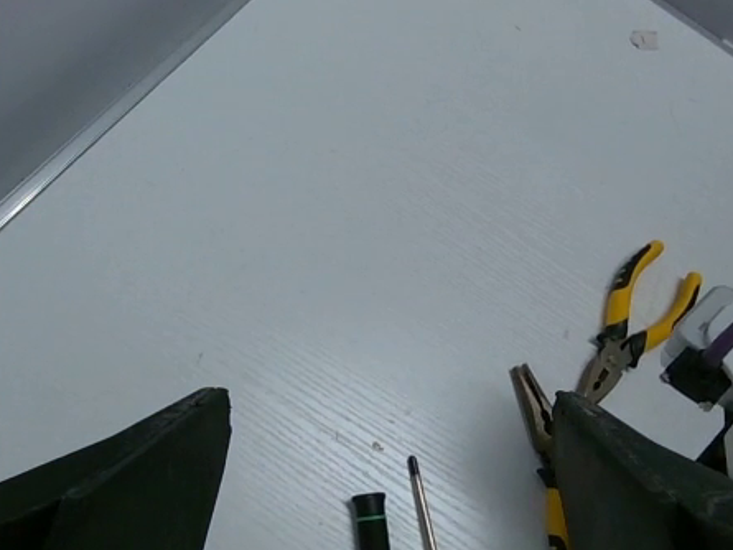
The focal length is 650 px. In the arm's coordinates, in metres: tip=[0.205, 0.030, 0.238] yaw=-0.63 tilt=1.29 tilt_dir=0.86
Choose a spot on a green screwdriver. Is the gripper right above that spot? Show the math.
Green screwdriver: pixel (369, 516)
Spot straight below the gripper: (284, 516)
Gap right in the picture ≈ 0.044 m
Gap up in the picture ≈ 0.000 m
Picture right, in the arm's axes = (cos(yaw), sin(yaw)) = (cos(-0.63), sin(-0.63)) = (0.808, -0.589)
Picture up, in the arm's axes = (-sin(yaw), cos(yaw)) = (0.589, 0.808)
Move = gap right × picture right + gap up × picture up = 0.044 × (0.808, -0.589) + 0.000 × (0.589, 0.808) = (0.036, -0.026) m
Target = tip + move = (0.205, 0.030) + (0.036, -0.026) = (0.241, 0.004) m
Distance to move = √(0.036² + (-0.026)²) = 0.044 m
Lined up (within 0.02 m)? 0.044 ≥ 0.02, so no
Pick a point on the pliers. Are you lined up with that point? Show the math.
Pliers: pixel (618, 349)
Spot straight below the gripper: (284, 516)
Gap right in the picture ≈ 0.210 m
Gap up in the picture ≈ 0.114 m
Picture right, in the arm's axes = (cos(yaw), sin(yaw)) = (cos(-0.63), sin(-0.63)) = (0.808, -0.589)
Picture up, in the arm's axes = (-sin(yaw), cos(yaw)) = (0.589, 0.808)
Move = gap right × picture right + gap up × picture up = 0.210 × (0.808, -0.589) + 0.114 × (0.589, 0.808) = (0.237, -0.032) m
Target = tip + move = (0.205, 0.030) + (0.237, -0.032) = (0.442, -0.002) m
Distance to move = √(0.237² + (-0.032)²) = 0.239 m
Lined up (within 0.02 m)? 0.239 ≥ 0.02, so no
